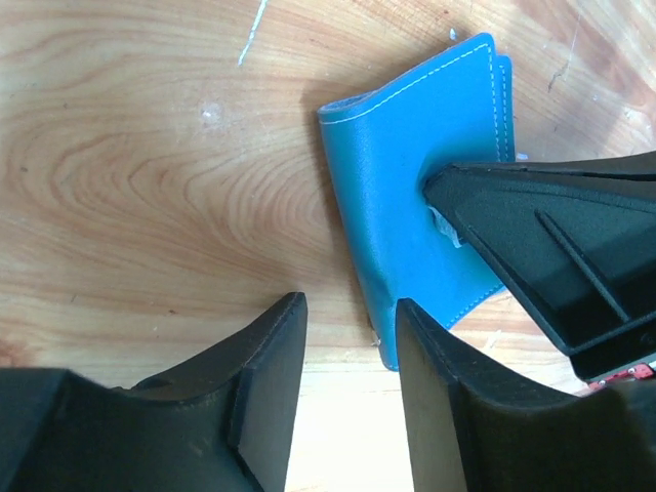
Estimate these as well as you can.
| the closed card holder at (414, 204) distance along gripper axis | 3 centimeters |
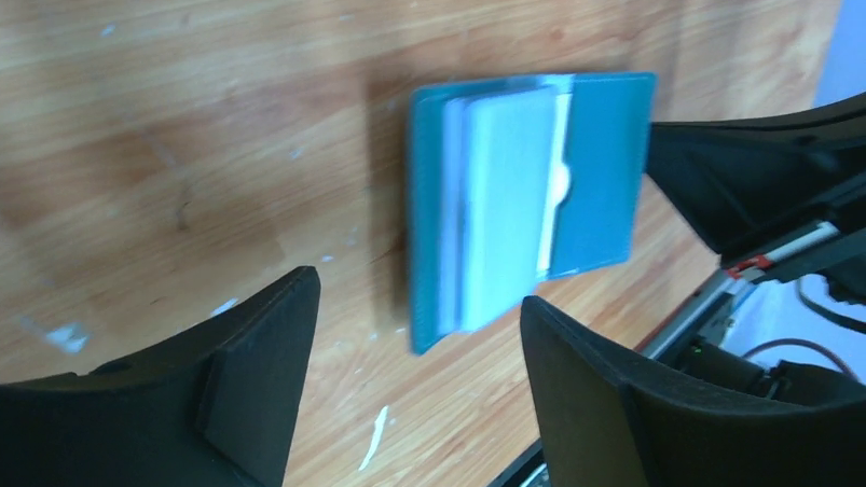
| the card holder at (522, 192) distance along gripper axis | 6 centimeters |
